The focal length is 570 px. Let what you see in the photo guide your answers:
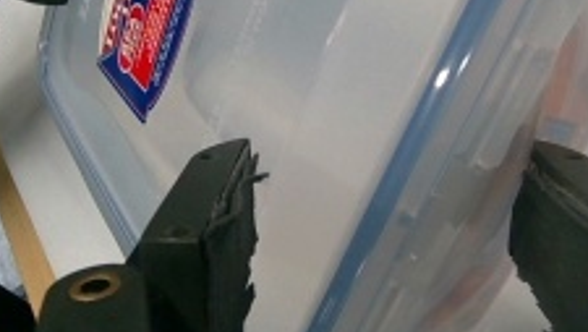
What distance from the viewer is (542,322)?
0.468ft

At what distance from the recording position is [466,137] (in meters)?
0.082

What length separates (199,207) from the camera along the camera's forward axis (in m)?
0.076

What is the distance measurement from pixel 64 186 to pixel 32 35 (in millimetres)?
150

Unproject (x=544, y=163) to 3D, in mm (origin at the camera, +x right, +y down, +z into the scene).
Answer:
(39, 0, 86)

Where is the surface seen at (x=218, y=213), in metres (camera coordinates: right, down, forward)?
(-0.010, 0.006, 0.076)

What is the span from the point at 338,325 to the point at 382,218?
0.018 metres

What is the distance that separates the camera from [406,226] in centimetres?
8.3

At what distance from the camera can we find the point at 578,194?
7.7 centimetres

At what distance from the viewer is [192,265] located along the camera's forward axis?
0.070 metres

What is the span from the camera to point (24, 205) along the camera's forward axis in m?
0.305

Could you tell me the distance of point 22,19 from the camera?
0.407 m

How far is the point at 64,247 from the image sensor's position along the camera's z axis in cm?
26.8

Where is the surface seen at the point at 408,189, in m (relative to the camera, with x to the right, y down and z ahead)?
(0.017, 0.003, 0.082)

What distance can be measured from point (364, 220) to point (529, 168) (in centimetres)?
2.8

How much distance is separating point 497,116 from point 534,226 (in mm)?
18
